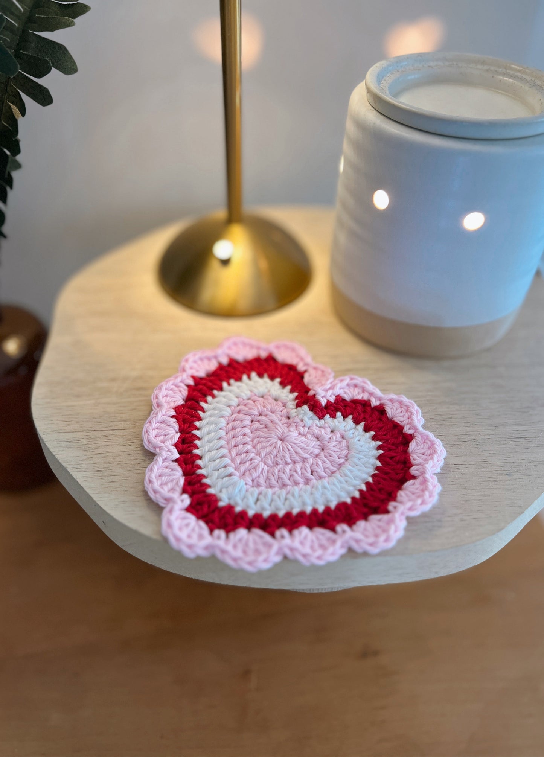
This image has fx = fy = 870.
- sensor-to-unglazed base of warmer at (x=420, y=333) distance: 521 mm
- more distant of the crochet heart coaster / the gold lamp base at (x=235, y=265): the gold lamp base
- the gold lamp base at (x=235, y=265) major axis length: 97 mm
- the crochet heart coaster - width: 160 mm
